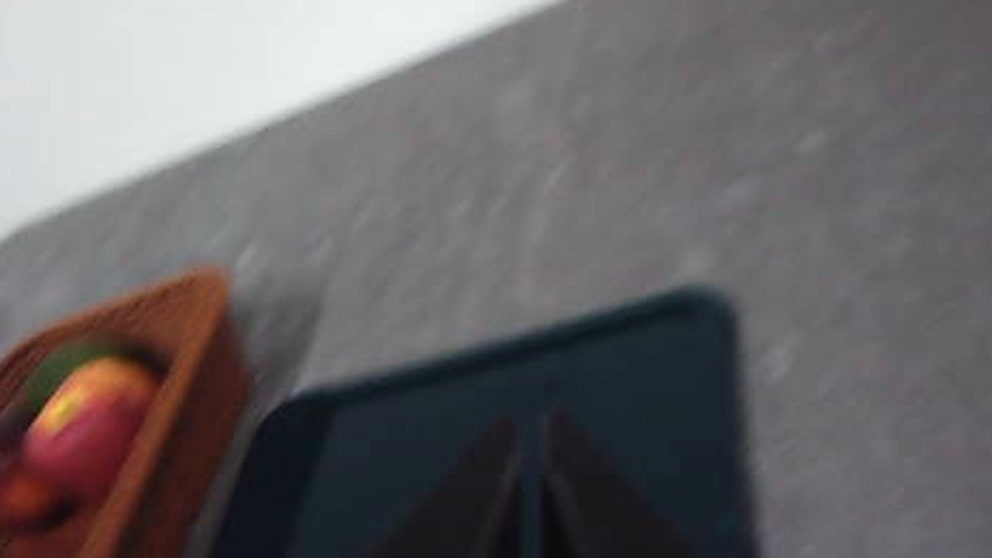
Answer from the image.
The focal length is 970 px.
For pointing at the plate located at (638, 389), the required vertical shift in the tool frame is down.
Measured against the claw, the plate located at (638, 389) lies right.
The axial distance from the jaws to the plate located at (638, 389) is 255 millimeters.
